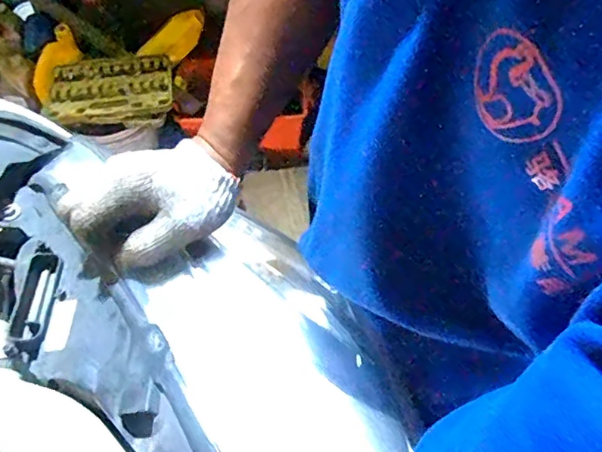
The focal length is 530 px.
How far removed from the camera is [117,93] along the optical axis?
55.66 inches

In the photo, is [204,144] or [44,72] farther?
[44,72]

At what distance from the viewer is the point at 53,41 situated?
5.355 ft

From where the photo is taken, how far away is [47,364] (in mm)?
385

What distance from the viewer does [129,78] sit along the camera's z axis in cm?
143.4

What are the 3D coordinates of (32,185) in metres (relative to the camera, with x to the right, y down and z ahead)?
(-0.268, -0.040, 0.518)

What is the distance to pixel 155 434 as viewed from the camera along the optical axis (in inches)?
12.70

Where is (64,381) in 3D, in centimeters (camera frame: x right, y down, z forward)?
(-16.9, 11.1, 37.1)

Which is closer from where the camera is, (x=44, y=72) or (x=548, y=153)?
(x=548, y=153)

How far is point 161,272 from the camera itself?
390mm

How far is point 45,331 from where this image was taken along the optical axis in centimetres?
40.0

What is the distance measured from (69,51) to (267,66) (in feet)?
4.718

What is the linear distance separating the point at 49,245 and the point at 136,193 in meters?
0.132

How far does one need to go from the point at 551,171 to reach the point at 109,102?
1385 millimetres

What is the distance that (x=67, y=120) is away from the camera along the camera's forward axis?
4.437 feet

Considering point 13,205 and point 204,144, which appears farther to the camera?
point 13,205

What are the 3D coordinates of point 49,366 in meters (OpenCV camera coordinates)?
(-0.186, 0.103, 0.383)

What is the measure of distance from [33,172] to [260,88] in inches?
10.59

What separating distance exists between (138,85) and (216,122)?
112.0 cm

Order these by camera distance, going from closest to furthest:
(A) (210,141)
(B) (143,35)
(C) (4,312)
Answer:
(A) (210,141) < (C) (4,312) < (B) (143,35)

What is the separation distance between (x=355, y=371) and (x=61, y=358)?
0.706ft

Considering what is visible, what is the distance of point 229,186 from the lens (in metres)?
0.405

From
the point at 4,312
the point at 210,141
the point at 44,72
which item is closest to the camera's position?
the point at 210,141
